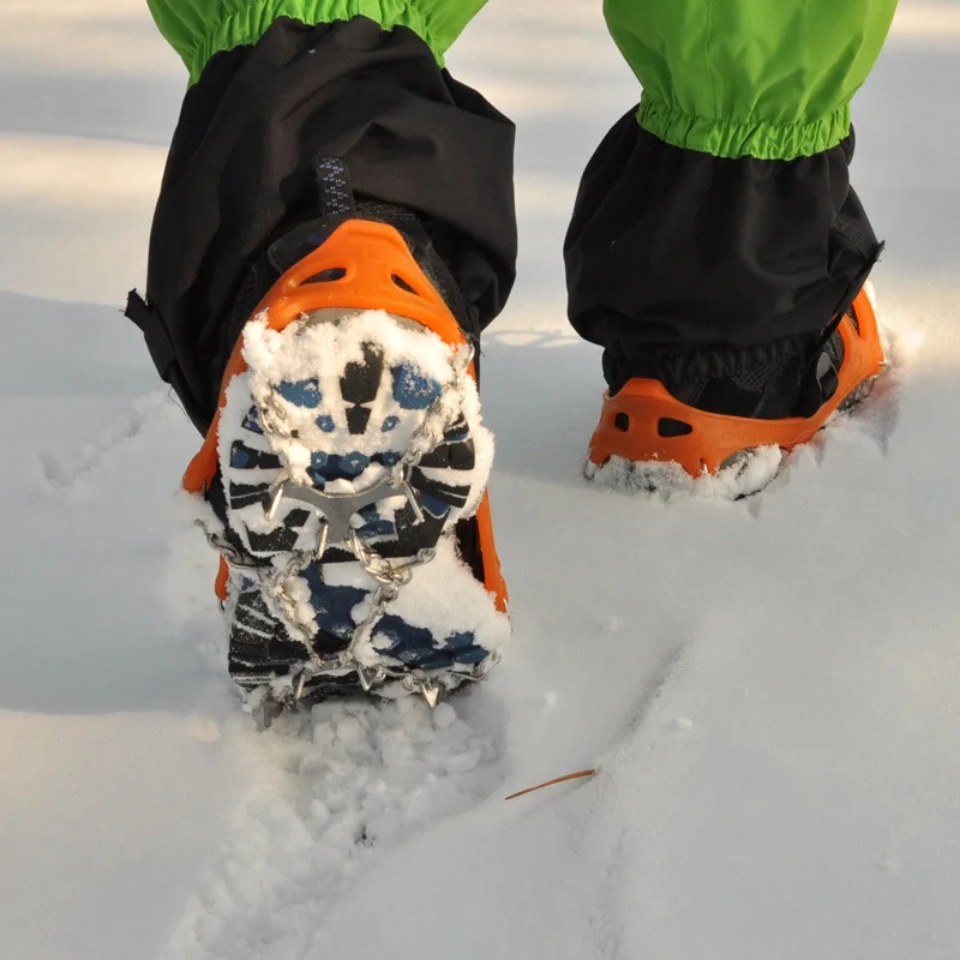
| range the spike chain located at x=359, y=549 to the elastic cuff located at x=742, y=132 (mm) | 318 |
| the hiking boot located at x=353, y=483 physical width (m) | 0.12 |
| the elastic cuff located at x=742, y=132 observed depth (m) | 0.87 |
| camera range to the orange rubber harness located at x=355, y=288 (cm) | 68 |
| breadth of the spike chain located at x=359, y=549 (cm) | 10 |
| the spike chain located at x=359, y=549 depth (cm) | 71 |
